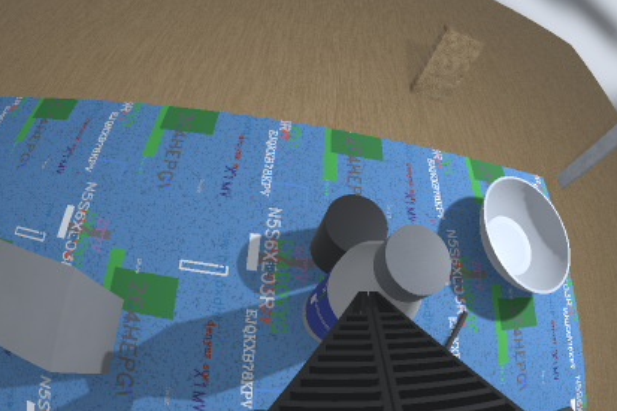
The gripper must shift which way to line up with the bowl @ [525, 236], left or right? Going by the photo, right.
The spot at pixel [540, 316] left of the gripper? nope
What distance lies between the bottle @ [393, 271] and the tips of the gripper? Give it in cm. Approximately 2 cm.
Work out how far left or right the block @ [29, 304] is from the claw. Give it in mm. Maybe 176 mm to the left.
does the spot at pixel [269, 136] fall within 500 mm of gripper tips yep
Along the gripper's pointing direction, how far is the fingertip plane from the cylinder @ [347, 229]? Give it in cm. 9 cm forward.
